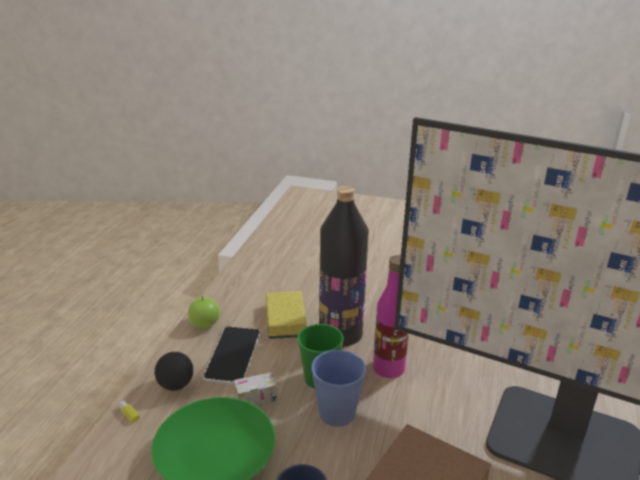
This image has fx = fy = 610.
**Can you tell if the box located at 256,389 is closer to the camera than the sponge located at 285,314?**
Yes.

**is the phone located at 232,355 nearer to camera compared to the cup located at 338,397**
No.

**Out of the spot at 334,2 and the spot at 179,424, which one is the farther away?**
The spot at 334,2.

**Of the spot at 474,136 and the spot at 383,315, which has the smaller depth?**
The spot at 474,136.

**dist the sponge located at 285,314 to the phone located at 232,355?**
Approximately 14cm.

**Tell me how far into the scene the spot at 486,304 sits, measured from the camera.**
Approximately 93cm.

